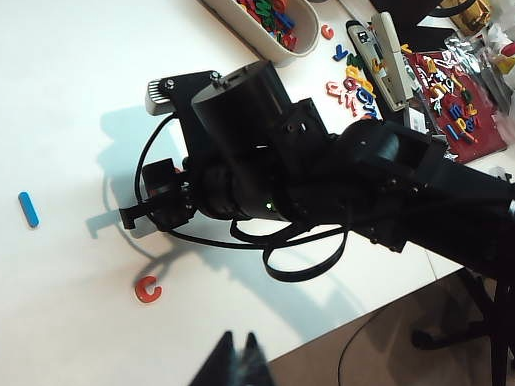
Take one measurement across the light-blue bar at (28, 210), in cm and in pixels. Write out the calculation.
Real size ~ 3.2 cm
Edge pixels: (21, 192), (35, 226)
Size in pixels = sqrt((35 - 21)**2 + (226 - 192)**2) = 37 px
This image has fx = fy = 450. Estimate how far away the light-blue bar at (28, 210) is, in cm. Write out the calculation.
Depth = focal length * real size / size in pixels = 450 * 3.2 / 37 = 38.9 cm
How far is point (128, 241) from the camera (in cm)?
43.6
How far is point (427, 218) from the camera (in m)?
0.257
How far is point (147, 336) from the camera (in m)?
0.416
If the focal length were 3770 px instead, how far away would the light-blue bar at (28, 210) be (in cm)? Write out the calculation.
Depth = focal length * real size / size in pixels = 3770 * 3.2 / 37 = 326.1 cm
